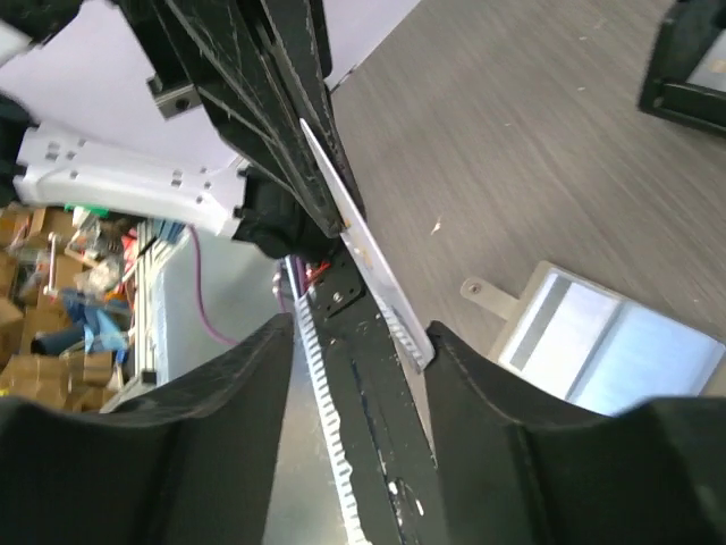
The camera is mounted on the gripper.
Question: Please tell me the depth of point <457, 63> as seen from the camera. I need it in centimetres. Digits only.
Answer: 51.8

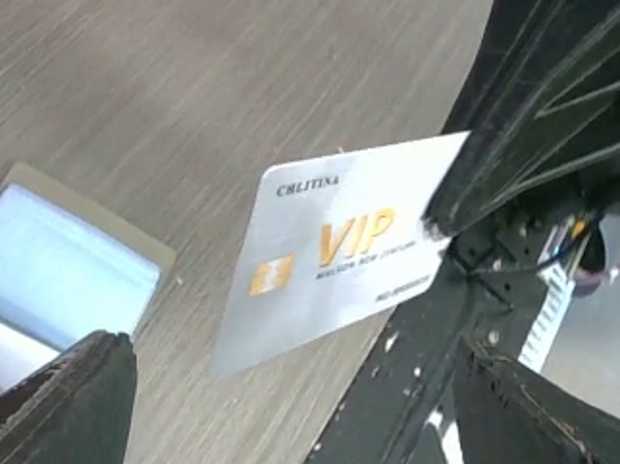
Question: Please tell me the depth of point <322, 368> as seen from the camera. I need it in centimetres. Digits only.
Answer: 48.1

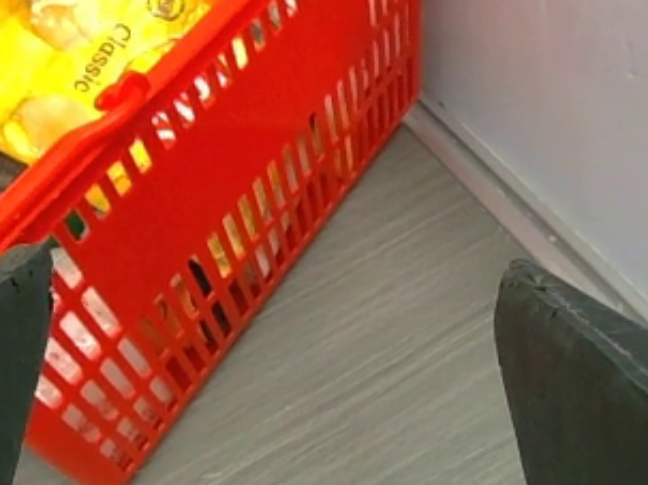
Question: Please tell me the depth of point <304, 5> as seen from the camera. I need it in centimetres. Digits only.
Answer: 44.3

